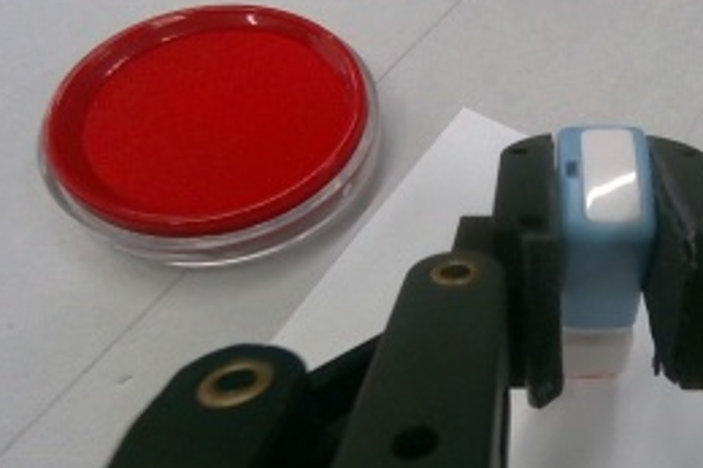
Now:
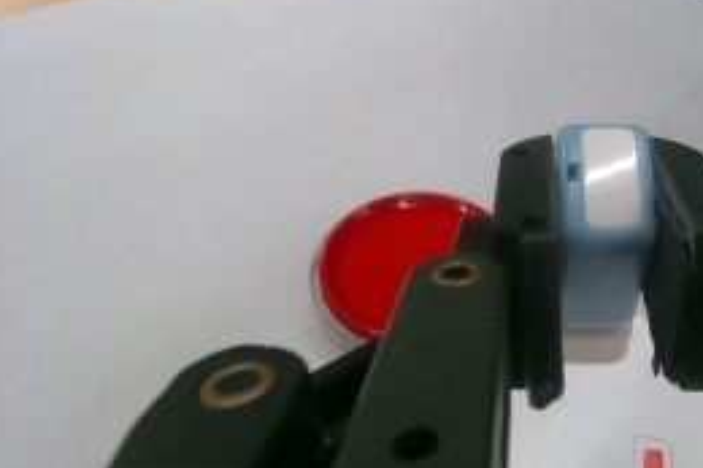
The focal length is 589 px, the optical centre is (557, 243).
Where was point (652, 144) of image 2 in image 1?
on the gripper
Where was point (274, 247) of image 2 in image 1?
[2, 115]
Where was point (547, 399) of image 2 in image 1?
on the gripper
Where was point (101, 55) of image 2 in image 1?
out of view
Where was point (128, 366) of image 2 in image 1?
out of view
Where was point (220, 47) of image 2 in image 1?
out of view
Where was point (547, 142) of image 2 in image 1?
on the gripper
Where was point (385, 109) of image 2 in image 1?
out of view
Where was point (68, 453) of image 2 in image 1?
out of view
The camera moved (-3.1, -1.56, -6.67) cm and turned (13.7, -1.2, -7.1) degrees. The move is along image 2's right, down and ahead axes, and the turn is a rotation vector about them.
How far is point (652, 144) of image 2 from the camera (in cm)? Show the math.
Match in image 1: it moves with the camera, so can't triangulate
Estimated depth ≈ 10.9 cm
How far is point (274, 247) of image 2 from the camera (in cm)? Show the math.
Match in image 1: (2, 115)
Lens distortion: small
Corrected for the turn = (2, 115) rotated by (-13.7, 1.2, 7.1) degrees = (54, 196)
Disparity in x = 54 − 274 = -220 px
Pixels from centre = 54 − 557 = -503 px
Depth = (focal length × move right − pixels from centre × move ahead) ÷ disparity = (589 × (-3.1) − (-503) × (-6.67)) ÷ (-220) = (-1825.9 − 3355.01) ÷ (-220) = -5180.91 ÷ (-220) = 23.5 cm
